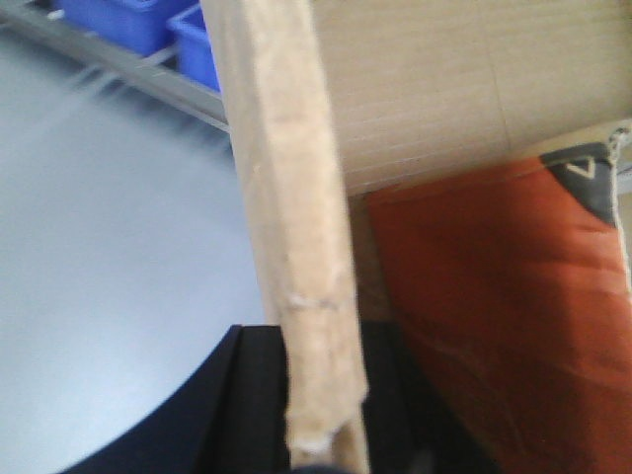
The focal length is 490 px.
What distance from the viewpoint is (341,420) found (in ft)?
0.244

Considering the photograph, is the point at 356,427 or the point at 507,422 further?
the point at 507,422

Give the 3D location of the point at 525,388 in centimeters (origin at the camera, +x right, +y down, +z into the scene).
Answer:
(7.9, 6.2, 17.7)

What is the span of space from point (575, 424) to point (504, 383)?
0.083 ft

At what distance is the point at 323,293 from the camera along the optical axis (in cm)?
7.6

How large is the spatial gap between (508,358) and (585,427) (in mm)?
31

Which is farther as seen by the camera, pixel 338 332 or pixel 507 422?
pixel 507 422

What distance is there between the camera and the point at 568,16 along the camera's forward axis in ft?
0.958

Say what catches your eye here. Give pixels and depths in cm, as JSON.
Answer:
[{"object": "red printed carton", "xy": [494, 297], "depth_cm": 18.0}]

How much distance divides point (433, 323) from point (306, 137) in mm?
149

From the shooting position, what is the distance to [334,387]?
0.077 m

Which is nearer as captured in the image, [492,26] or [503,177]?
[503,177]

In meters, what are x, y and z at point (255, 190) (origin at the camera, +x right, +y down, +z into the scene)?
(-0.010, -0.005, 0.094)

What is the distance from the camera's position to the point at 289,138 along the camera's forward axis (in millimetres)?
75

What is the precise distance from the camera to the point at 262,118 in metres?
0.077

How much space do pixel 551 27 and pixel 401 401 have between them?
28.4cm

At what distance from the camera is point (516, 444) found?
0.188 m

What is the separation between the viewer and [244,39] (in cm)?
8.0
